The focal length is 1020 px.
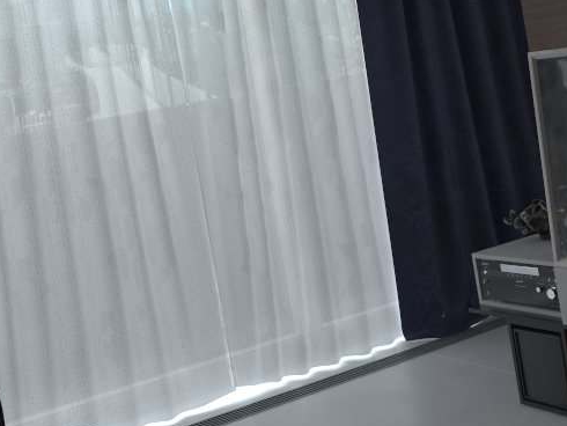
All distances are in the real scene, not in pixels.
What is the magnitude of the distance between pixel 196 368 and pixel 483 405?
1083mm

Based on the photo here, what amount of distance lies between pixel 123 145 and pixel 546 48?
1.58 meters

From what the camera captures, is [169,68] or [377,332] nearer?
[169,68]

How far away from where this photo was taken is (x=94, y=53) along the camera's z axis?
3.86 m

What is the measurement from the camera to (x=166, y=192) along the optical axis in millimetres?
4059

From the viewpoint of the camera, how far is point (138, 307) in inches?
158

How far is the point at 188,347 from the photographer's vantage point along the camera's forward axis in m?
4.09

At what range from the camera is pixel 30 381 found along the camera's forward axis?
12.4 ft

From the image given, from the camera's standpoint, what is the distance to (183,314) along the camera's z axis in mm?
4060

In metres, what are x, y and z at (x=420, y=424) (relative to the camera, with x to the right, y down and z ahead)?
(0.46, 0.71, 3.72)

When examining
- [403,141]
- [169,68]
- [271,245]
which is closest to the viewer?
[169,68]

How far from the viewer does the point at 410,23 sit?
4695 millimetres

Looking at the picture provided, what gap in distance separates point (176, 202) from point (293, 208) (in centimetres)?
53

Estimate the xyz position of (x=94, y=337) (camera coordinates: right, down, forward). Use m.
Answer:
(-0.72, 0.47, 3.93)

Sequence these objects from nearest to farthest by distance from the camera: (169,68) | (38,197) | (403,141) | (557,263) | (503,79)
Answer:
1. (557,263)
2. (38,197)
3. (169,68)
4. (403,141)
5. (503,79)

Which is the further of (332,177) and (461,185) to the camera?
(461,185)

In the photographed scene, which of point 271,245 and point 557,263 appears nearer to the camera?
point 557,263

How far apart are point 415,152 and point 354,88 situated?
1.31 ft

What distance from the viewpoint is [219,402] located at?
13.9ft

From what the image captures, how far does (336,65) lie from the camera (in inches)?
176

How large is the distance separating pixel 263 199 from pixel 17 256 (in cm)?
108

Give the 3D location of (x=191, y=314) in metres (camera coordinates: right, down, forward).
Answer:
(-0.37, 0.40, 4.11)

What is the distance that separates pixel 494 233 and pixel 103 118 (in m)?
1.98
